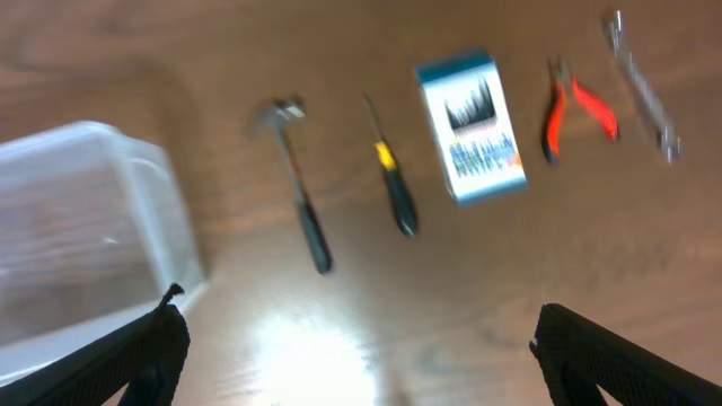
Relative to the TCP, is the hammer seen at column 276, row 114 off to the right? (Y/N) N
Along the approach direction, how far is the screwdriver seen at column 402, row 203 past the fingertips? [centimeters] 27.3
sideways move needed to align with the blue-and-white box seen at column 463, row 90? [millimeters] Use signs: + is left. -104
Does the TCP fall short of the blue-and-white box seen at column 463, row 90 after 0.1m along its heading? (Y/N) Y
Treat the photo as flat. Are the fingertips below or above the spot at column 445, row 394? above
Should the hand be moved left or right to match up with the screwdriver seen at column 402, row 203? right
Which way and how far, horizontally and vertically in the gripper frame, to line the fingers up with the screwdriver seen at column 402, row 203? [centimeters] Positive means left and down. [-4.4, 8.8]
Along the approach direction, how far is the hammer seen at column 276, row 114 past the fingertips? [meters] 0.312
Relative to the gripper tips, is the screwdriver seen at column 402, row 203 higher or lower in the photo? higher
